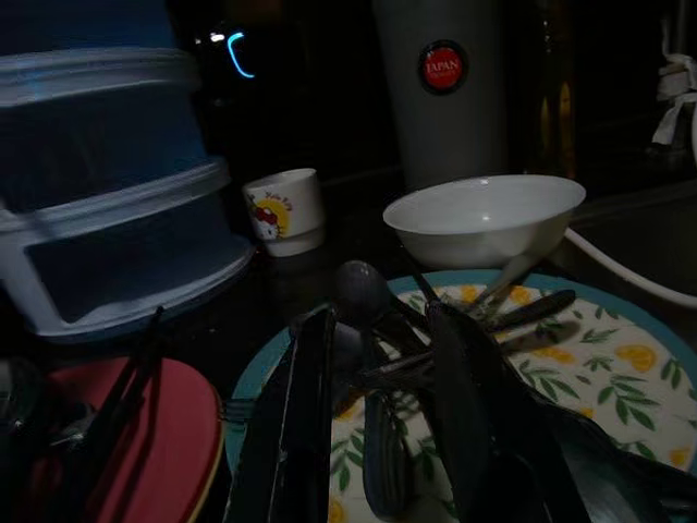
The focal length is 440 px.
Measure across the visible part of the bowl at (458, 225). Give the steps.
Real size ~ 12.3 cm
Edges: (397, 232), (571, 213)
Apparent size = sqrt((571 - 397)**2 + (232 - 213)**2) = 175 px
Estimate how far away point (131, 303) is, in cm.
39.9
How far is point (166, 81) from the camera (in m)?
0.37
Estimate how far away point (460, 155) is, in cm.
44.9
